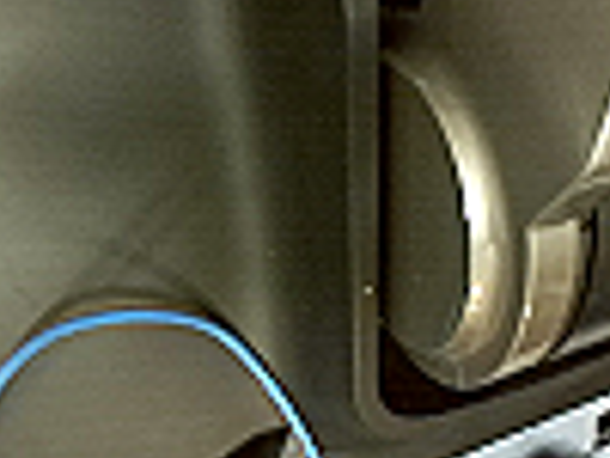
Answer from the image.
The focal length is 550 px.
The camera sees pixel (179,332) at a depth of 20.4 cm.
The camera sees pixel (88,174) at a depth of 18.0 cm.
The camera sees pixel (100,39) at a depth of 17.2 cm.
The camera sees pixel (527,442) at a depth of 29.1 cm.
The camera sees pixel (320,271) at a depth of 19.6 cm.
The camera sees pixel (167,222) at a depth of 19.3 cm.
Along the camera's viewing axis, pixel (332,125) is 17.0 cm out.
